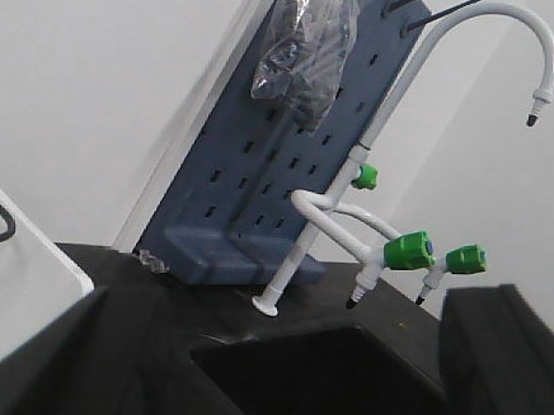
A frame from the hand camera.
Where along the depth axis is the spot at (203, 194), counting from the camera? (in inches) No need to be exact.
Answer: 34 inches
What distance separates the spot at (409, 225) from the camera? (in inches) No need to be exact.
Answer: 58 inches
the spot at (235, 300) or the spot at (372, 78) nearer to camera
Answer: The spot at (235, 300)
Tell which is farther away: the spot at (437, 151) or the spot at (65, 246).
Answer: The spot at (437, 151)
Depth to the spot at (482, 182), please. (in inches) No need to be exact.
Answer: 55 inches
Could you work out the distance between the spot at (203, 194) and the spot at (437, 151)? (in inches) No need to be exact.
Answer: 30 inches
